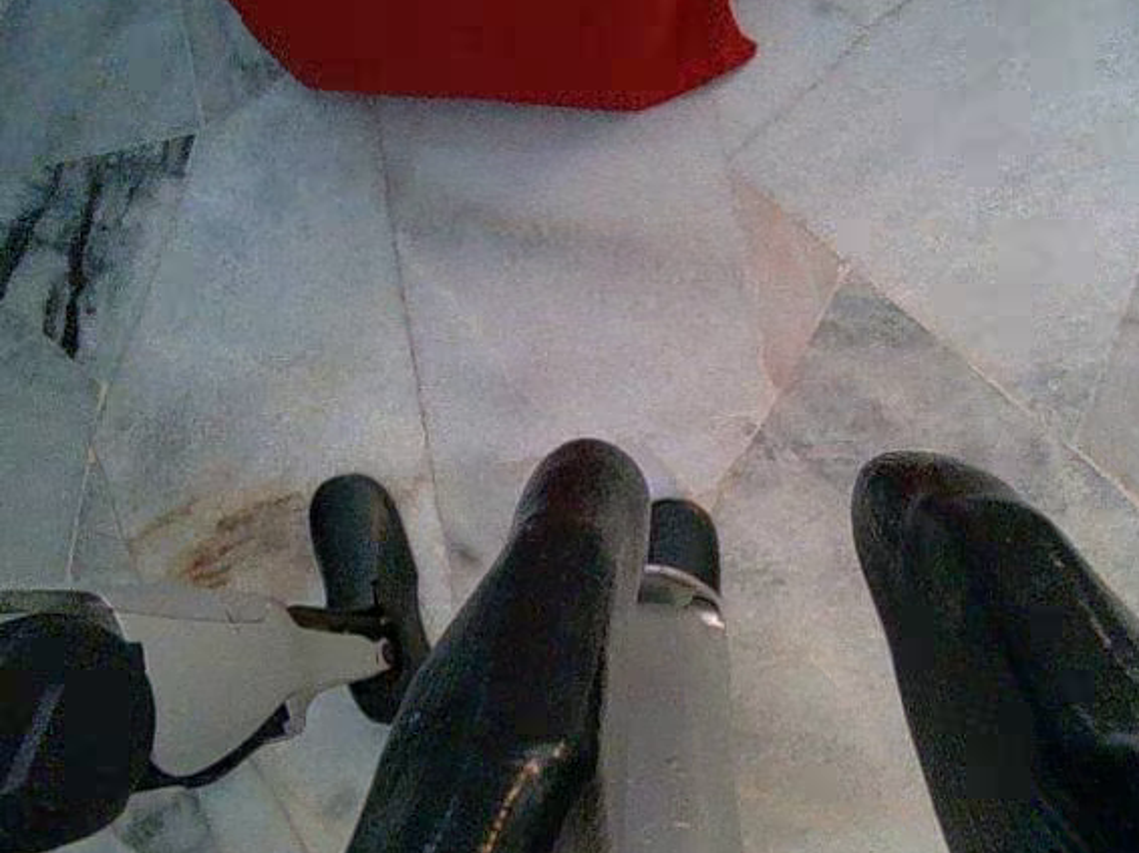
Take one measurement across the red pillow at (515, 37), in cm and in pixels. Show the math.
Actual size: about 36.2 cm
Endpoints: (256, 37), (749, 37)
Size in pixels = 749 - 256 = 493 px
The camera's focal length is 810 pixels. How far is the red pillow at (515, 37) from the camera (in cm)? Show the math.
Depth = focal length * actual size / size in pixels = 810 * 36.2 / 493 = 59.5 cm
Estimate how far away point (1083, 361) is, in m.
0.605
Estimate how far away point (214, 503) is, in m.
0.651
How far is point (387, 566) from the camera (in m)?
0.608
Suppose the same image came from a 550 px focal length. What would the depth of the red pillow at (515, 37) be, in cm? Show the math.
Depth = focal length * actual size / size in pixels = 550 * 36.2 / 493 = 40.4 cm
